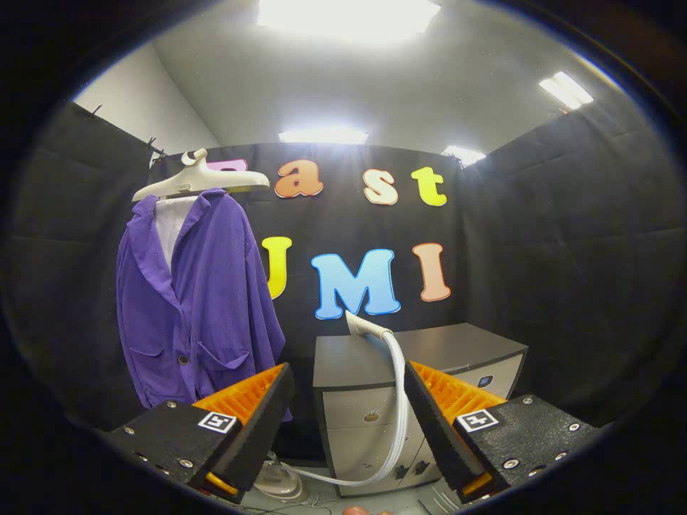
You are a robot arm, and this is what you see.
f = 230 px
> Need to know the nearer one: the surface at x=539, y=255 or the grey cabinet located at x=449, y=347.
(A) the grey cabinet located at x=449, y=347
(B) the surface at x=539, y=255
(A) the grey cabinet located at x=449, y=347
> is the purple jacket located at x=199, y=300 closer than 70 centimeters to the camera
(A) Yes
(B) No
(A) Yes
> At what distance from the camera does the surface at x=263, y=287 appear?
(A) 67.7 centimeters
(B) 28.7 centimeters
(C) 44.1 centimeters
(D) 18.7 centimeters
(C) 44.1 centimeters
